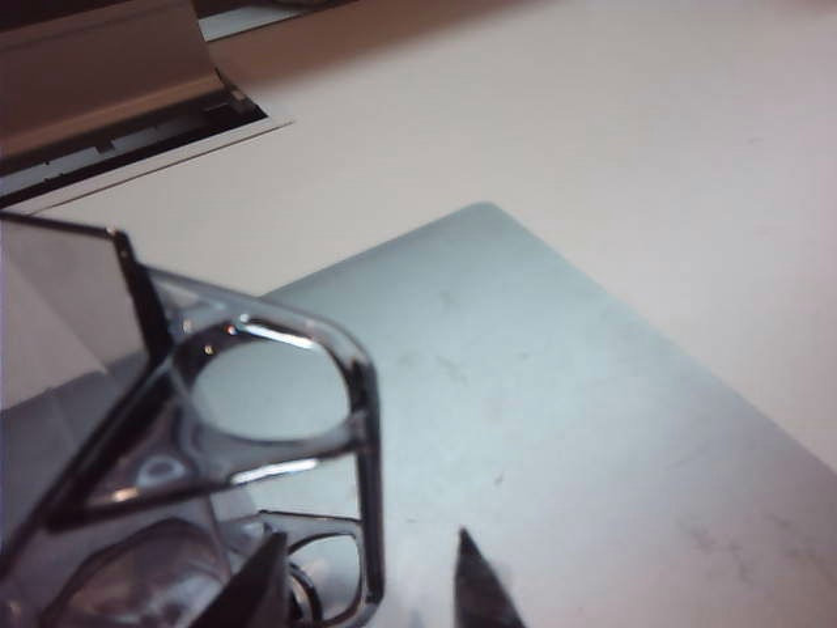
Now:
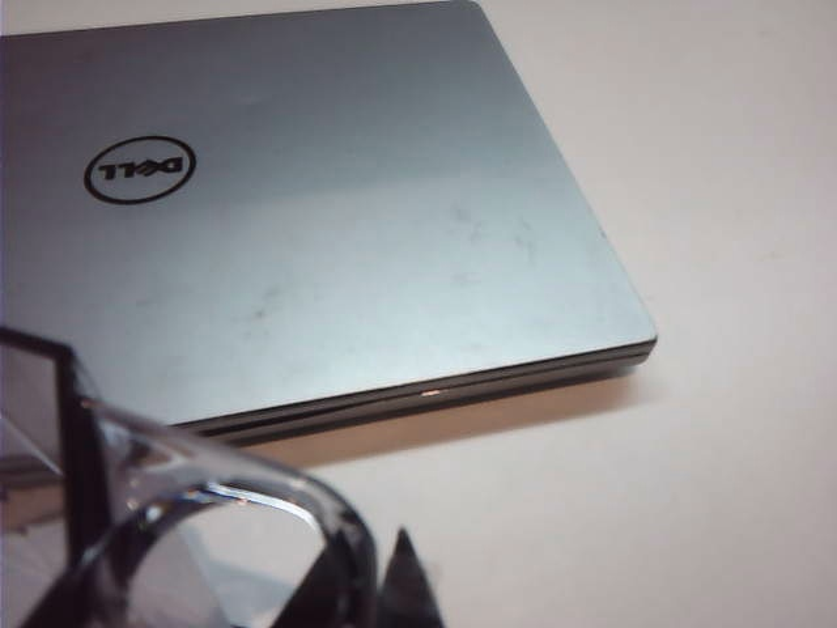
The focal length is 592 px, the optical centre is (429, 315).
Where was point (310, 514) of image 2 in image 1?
moved
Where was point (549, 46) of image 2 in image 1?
[574, 219]
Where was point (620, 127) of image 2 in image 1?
[717, 302]
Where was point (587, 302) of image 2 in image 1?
out of view
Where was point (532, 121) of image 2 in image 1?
[667, 348]
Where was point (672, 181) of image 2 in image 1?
[818, 357]
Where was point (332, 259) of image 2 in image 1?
out of view
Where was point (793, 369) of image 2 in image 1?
out of view
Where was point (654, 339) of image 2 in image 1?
out of view
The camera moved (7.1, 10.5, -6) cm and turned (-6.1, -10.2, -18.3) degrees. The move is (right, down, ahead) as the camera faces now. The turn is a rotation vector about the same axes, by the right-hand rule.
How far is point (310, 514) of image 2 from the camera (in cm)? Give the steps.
Same point in image 1: it moved, so can't triangulate
Depth by eye: about 17.1 cm
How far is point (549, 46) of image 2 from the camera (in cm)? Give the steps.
Same point in image 1: (574, 219)
Lens distortion: small
Without the rotation = (574, 219) rotated by (6.1, 10.2, 18.3) degrees = (731, 218)
Parallax in x = 731 - 549 = 182 px
Pixels from centre = 731 - 429 = 302 px
Depth = (focal length * move right - pixels from centre * move ahead) / parallax = (592 * 7.1 - 302 * (-6)) / 182 = (4203.2 - (-1812)) / 182 = 6015.2 / 182 = 33.1 cm
